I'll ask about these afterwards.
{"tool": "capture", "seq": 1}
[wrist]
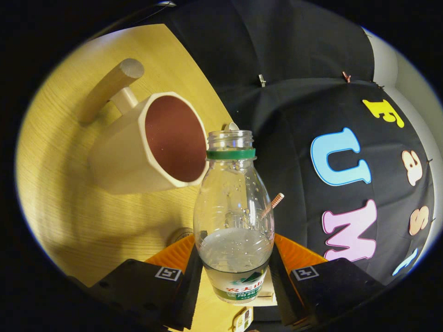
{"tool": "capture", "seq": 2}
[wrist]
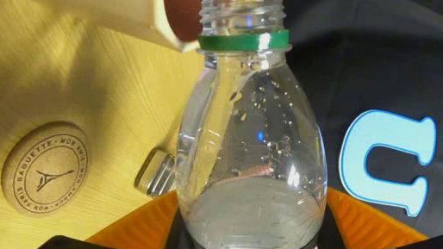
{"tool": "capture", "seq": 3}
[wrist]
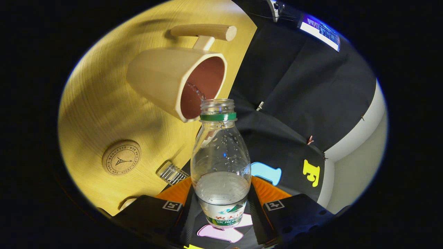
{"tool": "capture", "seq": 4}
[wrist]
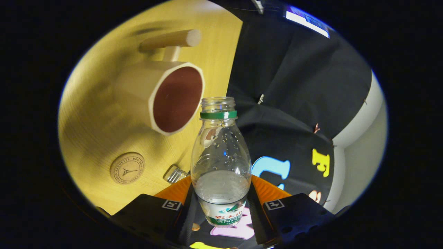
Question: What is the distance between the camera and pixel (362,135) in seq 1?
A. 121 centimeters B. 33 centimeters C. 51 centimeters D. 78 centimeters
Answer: C

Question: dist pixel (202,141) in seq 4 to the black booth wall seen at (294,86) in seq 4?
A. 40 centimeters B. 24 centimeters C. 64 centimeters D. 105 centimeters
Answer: D

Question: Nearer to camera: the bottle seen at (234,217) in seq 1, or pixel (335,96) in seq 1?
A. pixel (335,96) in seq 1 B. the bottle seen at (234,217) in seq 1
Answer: B

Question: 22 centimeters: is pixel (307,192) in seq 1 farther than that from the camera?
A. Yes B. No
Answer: A

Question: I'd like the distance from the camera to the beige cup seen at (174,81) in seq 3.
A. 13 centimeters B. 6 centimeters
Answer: B

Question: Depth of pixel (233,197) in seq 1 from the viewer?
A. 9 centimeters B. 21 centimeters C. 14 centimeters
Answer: A

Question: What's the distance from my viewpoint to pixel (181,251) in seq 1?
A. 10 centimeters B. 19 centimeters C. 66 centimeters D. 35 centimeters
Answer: A

